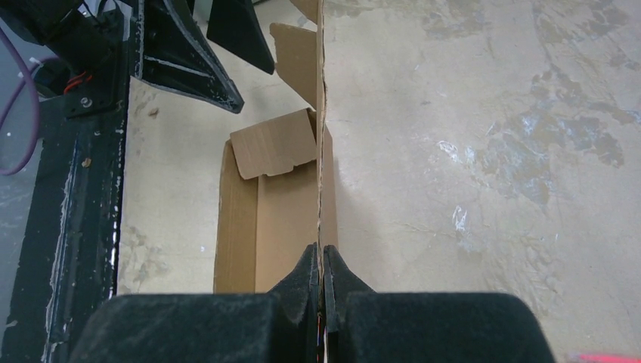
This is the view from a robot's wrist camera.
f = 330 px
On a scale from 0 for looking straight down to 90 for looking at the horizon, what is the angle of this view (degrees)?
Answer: 26
